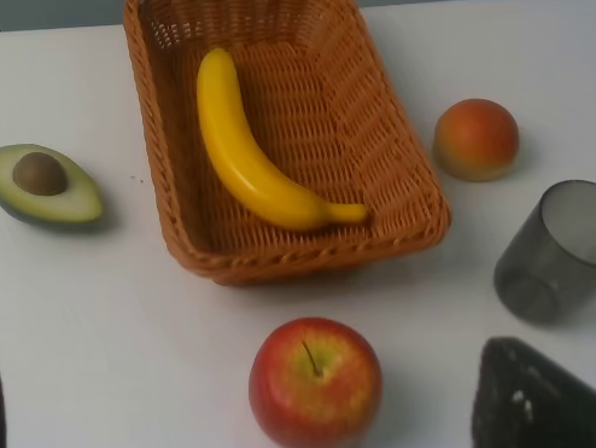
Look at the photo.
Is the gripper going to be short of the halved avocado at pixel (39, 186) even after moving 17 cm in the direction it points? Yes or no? yes
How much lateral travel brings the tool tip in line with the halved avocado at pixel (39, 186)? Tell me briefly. Close to 12.8 cm to the left.
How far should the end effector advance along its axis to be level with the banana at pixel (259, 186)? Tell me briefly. Roughly 38.1 cm ahead of the tips.
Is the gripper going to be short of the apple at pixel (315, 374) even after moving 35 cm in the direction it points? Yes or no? no
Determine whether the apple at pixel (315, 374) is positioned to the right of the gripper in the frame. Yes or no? yes
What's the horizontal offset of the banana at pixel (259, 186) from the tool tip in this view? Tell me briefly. 2.9 cm to the right, approximately.
